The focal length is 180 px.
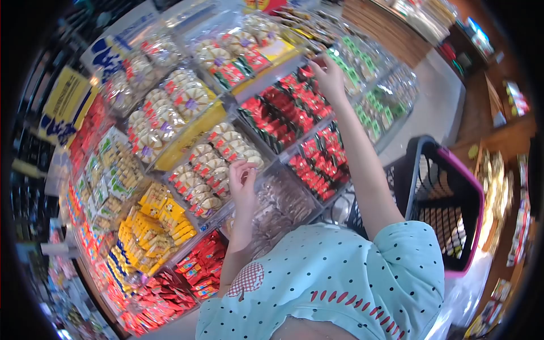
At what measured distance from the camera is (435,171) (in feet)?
1.429

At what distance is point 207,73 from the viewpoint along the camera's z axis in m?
0.412

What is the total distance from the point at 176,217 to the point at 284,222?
0.330 meters

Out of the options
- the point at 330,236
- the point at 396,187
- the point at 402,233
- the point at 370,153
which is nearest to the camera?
the point at 402,233

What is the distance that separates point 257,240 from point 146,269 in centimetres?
41.3

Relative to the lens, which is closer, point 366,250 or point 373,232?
point 366,250

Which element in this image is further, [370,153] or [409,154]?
[409,154]

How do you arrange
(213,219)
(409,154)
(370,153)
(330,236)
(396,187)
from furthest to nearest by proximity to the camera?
(213,219), (396,187), (409,154), (370,153), (330,236)

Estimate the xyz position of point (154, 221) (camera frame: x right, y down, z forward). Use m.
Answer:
(-0.363, 0.133, 0.421)

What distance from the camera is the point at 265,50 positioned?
1.439ft

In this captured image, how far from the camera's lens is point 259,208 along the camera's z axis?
0.558 metres

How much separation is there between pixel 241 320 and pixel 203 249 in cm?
44.8

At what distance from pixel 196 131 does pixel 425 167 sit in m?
0.765

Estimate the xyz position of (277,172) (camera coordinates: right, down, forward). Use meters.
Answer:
(0.003, -0.014, 0.557)

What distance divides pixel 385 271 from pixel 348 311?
0.061 m

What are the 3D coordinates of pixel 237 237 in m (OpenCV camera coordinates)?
(-0.086, 0.137, 0.370)

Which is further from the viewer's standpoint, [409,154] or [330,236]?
[409,154]

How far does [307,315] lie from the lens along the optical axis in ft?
0.504

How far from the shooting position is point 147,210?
0.403 m

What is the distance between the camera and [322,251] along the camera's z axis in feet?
0.747

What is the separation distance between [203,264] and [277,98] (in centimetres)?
63.7

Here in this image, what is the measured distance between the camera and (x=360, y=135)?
0.309m

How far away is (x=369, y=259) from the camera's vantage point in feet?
0.581
